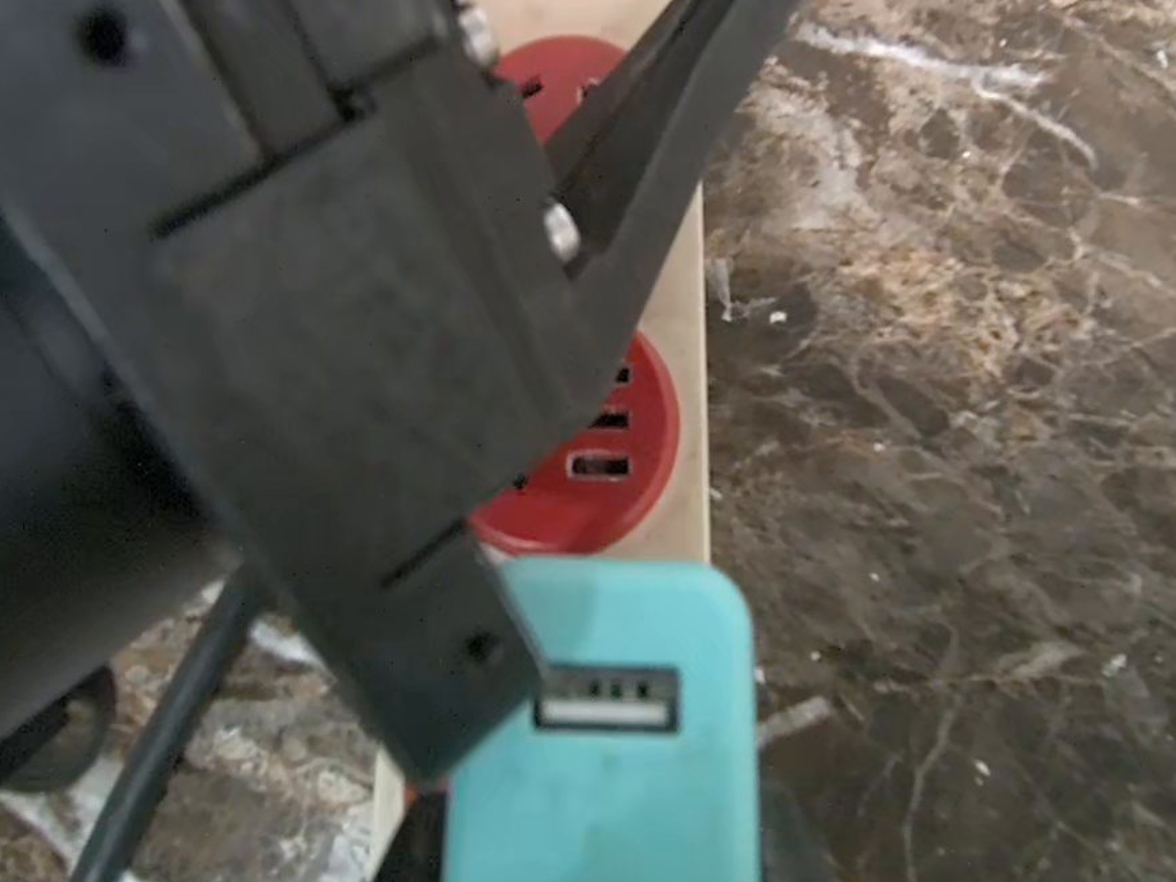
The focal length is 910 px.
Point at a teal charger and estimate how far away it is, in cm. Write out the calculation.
Pixel: (605, 816)
Opposite edges: (446, 846), (758, 846)
Apparent span = 758 - 446 = 312 px
Real span ≈ 2.5 cm
Distance = focal length × real span / apparent span = 910 × 2.5 / 312 = 7.3 cm
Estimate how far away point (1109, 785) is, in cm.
13.7
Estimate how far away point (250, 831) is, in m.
0.147
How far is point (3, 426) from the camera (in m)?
0.066
